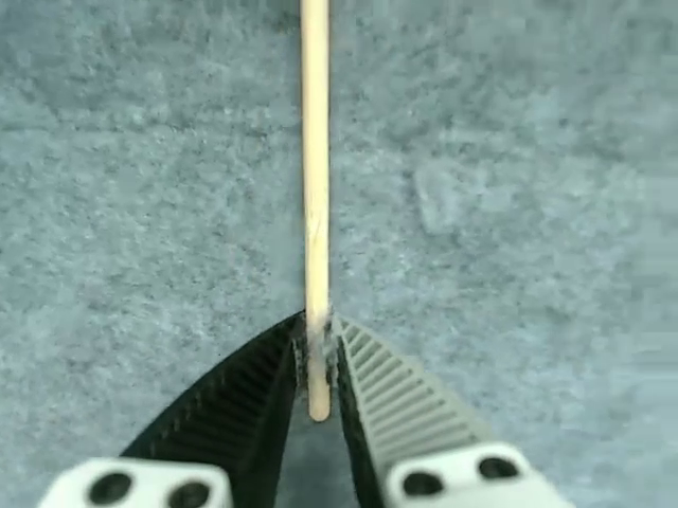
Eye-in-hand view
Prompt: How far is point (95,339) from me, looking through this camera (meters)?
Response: 0.152 meters

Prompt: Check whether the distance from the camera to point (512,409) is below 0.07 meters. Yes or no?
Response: No

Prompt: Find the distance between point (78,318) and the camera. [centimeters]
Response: 15.0 centimeters

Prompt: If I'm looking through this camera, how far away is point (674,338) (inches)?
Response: 5.6 inches

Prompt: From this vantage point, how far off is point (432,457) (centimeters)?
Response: 7.8 centimeters

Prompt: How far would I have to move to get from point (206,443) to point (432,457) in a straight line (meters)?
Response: 0.040 meters

